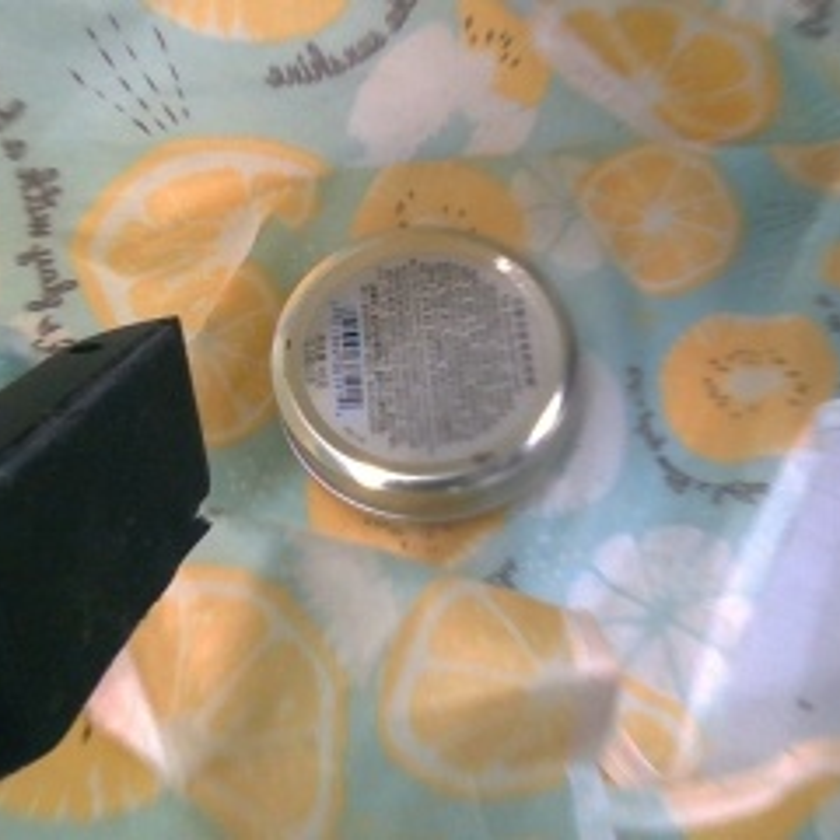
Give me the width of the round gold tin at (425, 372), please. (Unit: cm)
6.8 centimeters

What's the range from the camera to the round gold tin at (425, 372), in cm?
17.2 centimeters

